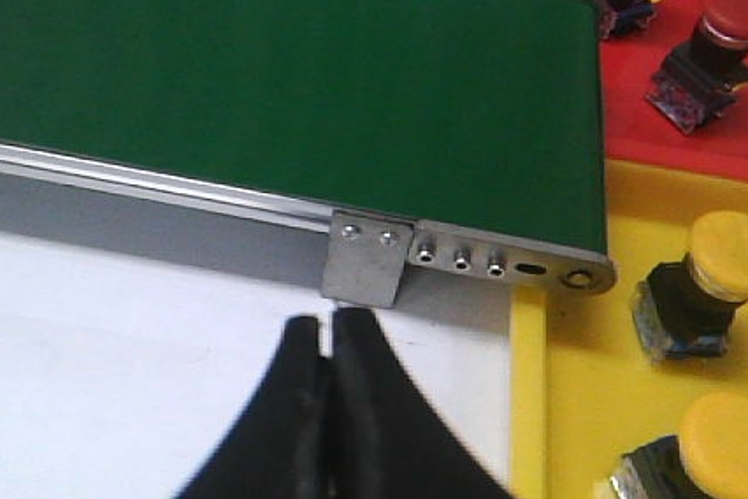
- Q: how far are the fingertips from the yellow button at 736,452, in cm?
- Roughly 22.7 centimetres.
